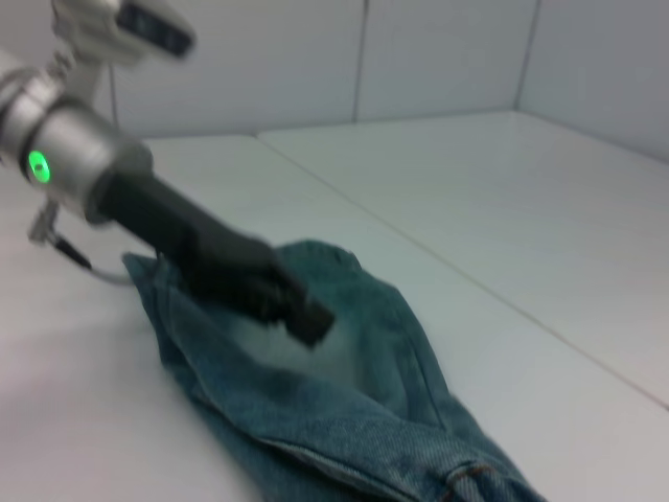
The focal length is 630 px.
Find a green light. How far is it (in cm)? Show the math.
Pixel: (38, 162)
Opposite edges: (34, 152), (46, 182)
Apparent size = sqrt((46 - 34)^2 + (182 - 152)^2) = 32 px
Actual size: about 1.8 cm
Depth = focal length * actual size / apparent size = 630 * 1.8 / 32 = 35.4 cm
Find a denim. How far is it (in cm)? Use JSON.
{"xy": [353, 418], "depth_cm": 38.6}
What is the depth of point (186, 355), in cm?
44.7
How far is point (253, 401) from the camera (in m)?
0.409
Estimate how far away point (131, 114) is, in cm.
84.7
